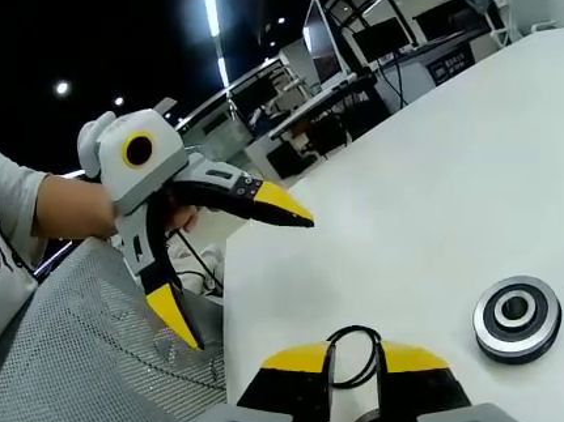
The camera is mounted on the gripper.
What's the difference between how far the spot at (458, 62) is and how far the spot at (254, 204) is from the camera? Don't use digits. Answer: one hundred thirty-one centimetres
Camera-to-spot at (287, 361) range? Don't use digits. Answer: nine centimetres
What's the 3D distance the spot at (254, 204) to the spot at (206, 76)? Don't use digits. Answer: four hundred ninety-three centimetres
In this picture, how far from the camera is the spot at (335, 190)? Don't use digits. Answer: thirty-nine centimetres
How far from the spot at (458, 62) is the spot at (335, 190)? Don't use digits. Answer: one hundred ninety-six centimetres
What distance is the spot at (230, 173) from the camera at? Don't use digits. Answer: twenty-three centimetres
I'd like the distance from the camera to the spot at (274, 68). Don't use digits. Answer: four hundred sixty-two centimetres
